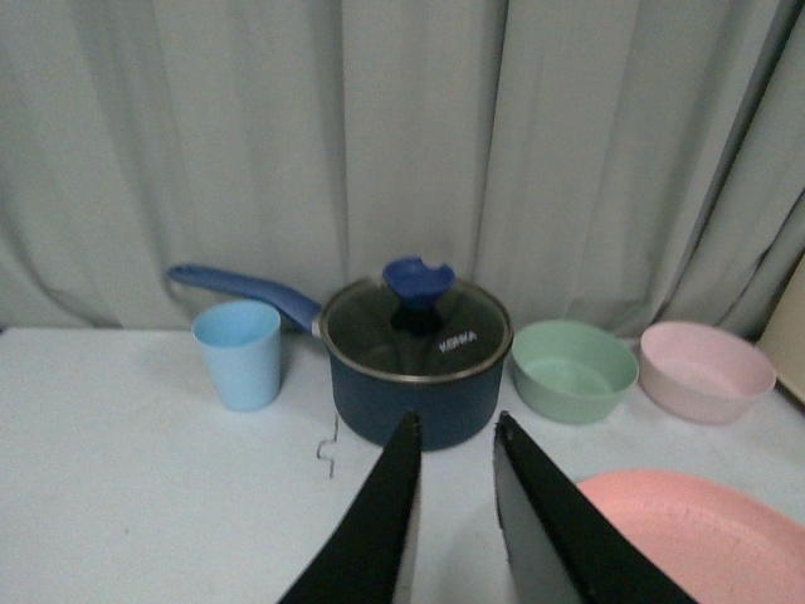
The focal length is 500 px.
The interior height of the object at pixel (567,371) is 4cm.
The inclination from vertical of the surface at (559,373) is 78°.
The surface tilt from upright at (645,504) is 52°.
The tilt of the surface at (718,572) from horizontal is 1°.
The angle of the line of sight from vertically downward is 59°.
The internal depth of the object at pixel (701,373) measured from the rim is 4cm.
